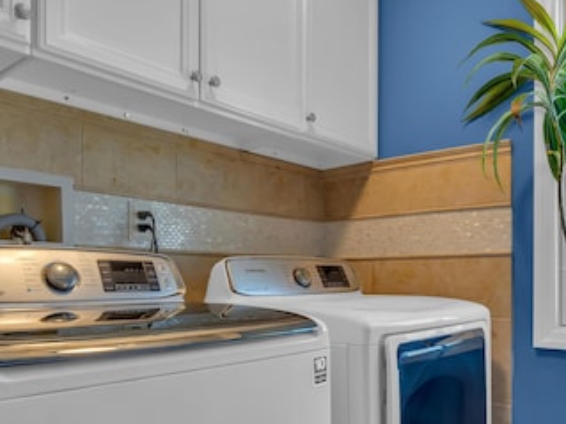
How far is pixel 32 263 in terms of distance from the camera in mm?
1428

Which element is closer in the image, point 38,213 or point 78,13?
point 78,13

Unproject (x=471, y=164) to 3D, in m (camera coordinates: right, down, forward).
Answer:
(0.78, -0.20, 2.06)

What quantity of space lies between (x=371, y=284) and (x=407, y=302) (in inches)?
26.0

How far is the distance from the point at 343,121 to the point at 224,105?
0.62 meters

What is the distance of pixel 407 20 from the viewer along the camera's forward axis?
93.2 inches

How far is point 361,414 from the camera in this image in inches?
50.8

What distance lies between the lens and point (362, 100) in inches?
91.4

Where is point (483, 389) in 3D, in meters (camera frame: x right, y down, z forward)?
(0.71, 0.63, 1.68)

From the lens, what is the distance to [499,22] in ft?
5.49

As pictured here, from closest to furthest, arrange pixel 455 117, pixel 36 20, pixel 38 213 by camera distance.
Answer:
pixel 36 20
pixel 38 213
pixel 455 117

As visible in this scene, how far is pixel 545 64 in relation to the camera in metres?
1.58

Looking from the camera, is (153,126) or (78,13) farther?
(153,126)

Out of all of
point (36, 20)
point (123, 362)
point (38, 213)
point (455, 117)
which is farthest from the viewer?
point (455, 117)

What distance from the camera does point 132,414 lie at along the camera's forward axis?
0.89m

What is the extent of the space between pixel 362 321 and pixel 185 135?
3.65 ft

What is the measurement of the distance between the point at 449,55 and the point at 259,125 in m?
0.92

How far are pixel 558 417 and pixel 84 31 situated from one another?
76.4 inches

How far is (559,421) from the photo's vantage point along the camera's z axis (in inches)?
66.1

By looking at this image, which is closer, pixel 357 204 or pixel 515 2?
pixel 515 2

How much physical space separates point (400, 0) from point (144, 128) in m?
1.28

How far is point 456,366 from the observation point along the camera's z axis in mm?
1576

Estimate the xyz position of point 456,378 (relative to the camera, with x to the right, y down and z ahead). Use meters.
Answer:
(0.58, 0.55, 1.58)
